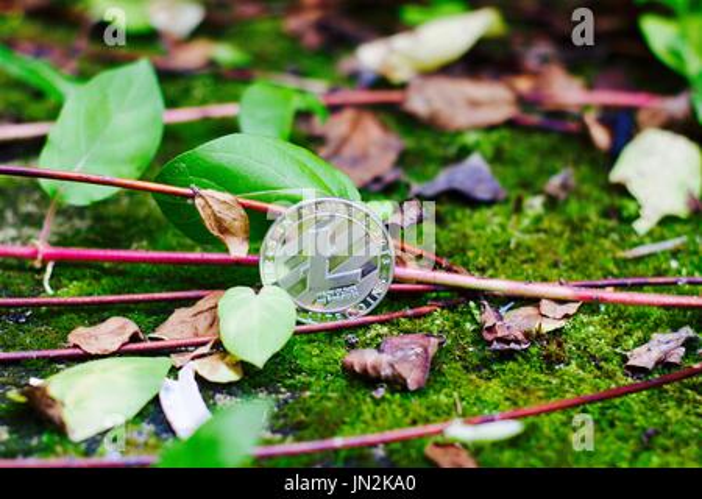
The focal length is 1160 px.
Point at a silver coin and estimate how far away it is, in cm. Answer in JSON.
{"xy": [329, 259], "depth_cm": 34.6}
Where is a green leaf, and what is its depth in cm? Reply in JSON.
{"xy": [248, 176], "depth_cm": 34.9}
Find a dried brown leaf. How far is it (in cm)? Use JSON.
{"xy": [460, 102], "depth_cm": 46.3}
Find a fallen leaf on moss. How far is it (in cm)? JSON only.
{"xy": [428, 44], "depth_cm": 47.7}
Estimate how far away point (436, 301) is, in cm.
35.8
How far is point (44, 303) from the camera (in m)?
0.35
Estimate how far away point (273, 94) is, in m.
0.42
